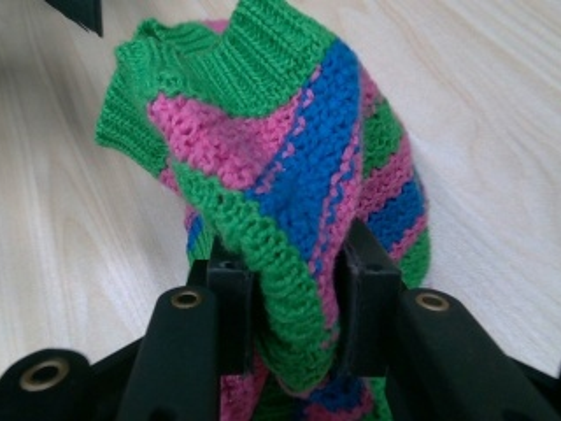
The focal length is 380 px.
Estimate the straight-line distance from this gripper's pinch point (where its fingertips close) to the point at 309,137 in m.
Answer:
0.038

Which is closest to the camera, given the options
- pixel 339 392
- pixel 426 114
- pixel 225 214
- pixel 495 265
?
pixel 225 214

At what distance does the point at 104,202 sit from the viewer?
18.4 centimetres

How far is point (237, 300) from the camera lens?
0.241 ft

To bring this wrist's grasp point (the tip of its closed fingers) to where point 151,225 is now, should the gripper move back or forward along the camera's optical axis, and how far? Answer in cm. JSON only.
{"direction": "forward", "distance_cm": 6.2}

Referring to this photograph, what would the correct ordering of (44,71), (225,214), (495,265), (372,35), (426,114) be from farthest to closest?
(44,71), (372,35), (426,114), (495,265), (225,214)

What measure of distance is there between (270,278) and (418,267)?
0.239 ft

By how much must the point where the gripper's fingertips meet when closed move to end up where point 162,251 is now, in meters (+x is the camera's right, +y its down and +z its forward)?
(-0.053, 0.012, 0.056)

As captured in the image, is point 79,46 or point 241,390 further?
point 79,46

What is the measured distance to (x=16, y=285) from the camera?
0.172 meters

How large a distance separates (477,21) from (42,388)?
22.8cm

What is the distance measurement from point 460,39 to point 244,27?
0.474 ft

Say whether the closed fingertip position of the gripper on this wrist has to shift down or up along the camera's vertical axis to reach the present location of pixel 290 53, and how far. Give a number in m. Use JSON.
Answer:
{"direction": "up", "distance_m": 0.043}

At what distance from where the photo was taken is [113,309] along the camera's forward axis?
0.527ft

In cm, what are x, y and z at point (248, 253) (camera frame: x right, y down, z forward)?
(-0.7, 0.8, 7.5)

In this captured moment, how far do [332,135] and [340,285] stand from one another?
0.031 metres

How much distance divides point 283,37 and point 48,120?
186mm

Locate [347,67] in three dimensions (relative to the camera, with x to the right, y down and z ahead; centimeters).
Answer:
(1.5, -3.1, 8.5)

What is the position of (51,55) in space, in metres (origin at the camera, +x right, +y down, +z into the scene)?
(-0.150, -0.102, 0.237)

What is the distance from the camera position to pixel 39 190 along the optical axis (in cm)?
19.3

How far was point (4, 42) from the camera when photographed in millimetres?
251

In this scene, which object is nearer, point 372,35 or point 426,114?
point 426,114

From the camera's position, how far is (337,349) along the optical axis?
8.1 centimetres

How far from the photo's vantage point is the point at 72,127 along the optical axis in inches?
8.19

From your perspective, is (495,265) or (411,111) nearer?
(495,265)

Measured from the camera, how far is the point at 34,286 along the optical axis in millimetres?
170
